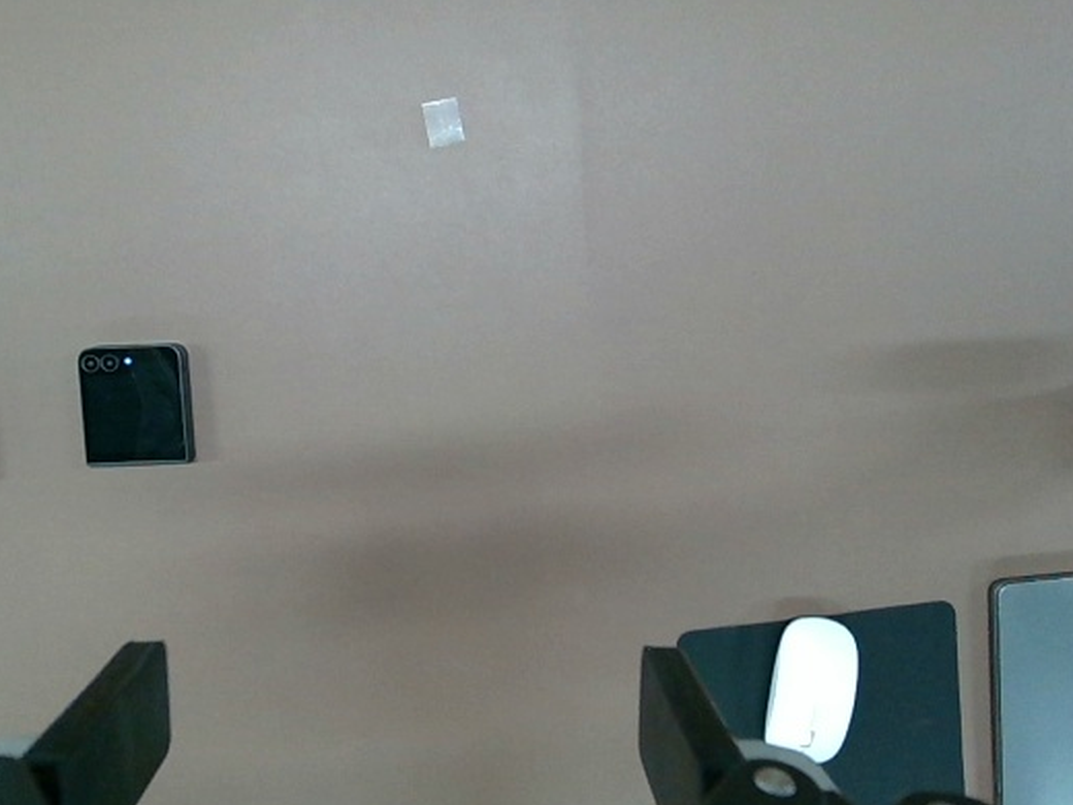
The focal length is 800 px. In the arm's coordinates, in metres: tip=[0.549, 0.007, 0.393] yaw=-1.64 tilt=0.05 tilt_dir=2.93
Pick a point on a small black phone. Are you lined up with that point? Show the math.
Small black phone: at (135, 403)
Going straight down, the gripper lands at: (446, 373)
Offset right in the image ≈ -0.218 m
Offset up in the image ≈ -0.017 m
Image right, in the arm's axes = (cos(yaw), sin(yaw)) = (cos(-1.64), sin(-1.64)) = (-0.069, -0.998)
Image up, in the arm's axes = (-sin(yaw), cos(yaw)) = (0.998, -0.069)
Move = offset right × image right + offset up × image up = -0.218 × (-0.069, -0.998) + (-0.017) × (0.998, -0.069) = (-0.002, 0.219) m
New position = tip + move = (0.549, 0.007) + (-0.002, 0.219) = (0.547, 0.226) m
Length of the move = √((-0.002)² + 0.219²) = 0.219 m
Lined up (within 0.02 m)? 0.219 ≥ 0.02, so no
